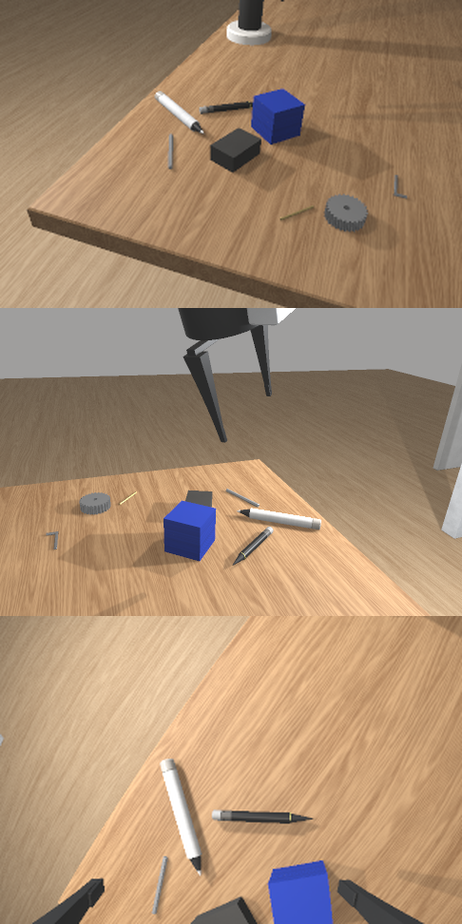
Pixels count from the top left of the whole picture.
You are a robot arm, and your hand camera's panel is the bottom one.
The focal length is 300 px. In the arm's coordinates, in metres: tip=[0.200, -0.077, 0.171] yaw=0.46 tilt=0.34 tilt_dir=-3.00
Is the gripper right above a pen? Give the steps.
Pen: at (257, 817)
Going straight down, the gripper lands at: (269, 832)
Offset right in the picture ≈ -0.010 m
Offset up in the picture ≈ 0.015 m
Picture right, in the arm's axes = (cos(yaw), sin(yaw)) = (cos(0.46), sin(0.46)) = (0.896, 0.444)
Picture up, in the arm's axes = (-sin(yaw), cos(yaw)) = (-0.444, 0.896)
Move = offset right × picture right + offset up × picture up = -0.010 × (0.896, 0.444) + 0.015 × (-0.444, 0.896) = (-0.016, 0.009) m
New position = tip + move = (0.200, -0.077) + (-0.016, 0.009) = (0.184, -0.068) m
Length of the move = √((-0.016)² + 0.009²) = 0.018 m
Lined up (within 0.02 m)? 0.018 < 0.02, so yes
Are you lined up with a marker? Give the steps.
Marker: at (181, 813)
Going straight down, the gripper lands at: (269, 832)
Offset right in the picture ≈ -0.084 m
Offset up in the picture ≈ 0.016 m
Picture right, in the arm's axes = (cos(yaw), sin(yaw)) = (cos(0.46), sin(0.46)) = (0.896, 0.444)
Picture up, in the arm's axes = (-sin(yaw), cos(yaw)) = (-0.444, 0.896)
Move = offset right × picture right + offset up × picture up = -0.084 × (0.896, 0.444) + 0.016 × (-0.444, 0.896) = (-0.082, -0.023) m
New position = tip + move = (0.200, -0.077) + (-0.082, -0.023) = (0.118, -0.100) m
Length of the move = √((-0.082)² + (-0.023)²) = 0.085 m
Lined up (within 0.02 m)? 0.085 ≥ 0.02, so no
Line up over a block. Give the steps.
Block: at (300, 899)
Going straight down, the gripper lands at: (269, 832)
Offset right in the picture ≈ 0.032 m
Offset up in the picture ≈ -0.047 m
Picture right, in the arm's axes = (cos(yaw), sin(yaw)) = (cos(0.46), sin(0.46)) = (0.896, 0.444)
Picture up, in the arm's axes = (-sin(yaw), cos(yaw)) = (-0.444, 0.896)
Move = offset right × picture right + offset up × picture up = 0.032 × (0.896, 0.444) + (-0.047) × (-0.444, 0.896) = (0.050, -0.028) m
New position = tip + move = (0.200, -0.077) + (0.050, -0.028) = (0.250, -0.105) m
Length of the move = √(0.050² + (-0.028)²) = 0.057 m
Already lined up (within 0.02 m)? 0.057 ≥ 0.02, so no
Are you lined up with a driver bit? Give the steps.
Driver bit: at (160, 885)
Going straight down, the gripper lands at: (269, 832)
Offset right in the picture ≈ -0.111 m
Offset up in the picture ≈ -0.063 m
Picture right, in the arm's axes = (cos(yaw), sin(yaw)) = (cos(0.46), sin(0.46)) = (0.896, 0.444)
Picture up, in the arm's axes = (-sin(yaw), cos(yaw)) = (-0.444, 0.896)
Move = offset right × picture right + offset up × picture up = -0.111 × (0.896, 0.444) + (-0.063) × (-0.444, 0.896) = (-0.071, -0.106) m
New position = tip + move = (0.200, -0.077) + (-0.071, -0.106) = (0.129, -0.183) m
Length of the move = √((-0.071)² + (-0.106)²) = 0.128 m
Lined up (within 0.02 m)? 0.128 ≥ 0.02, so no
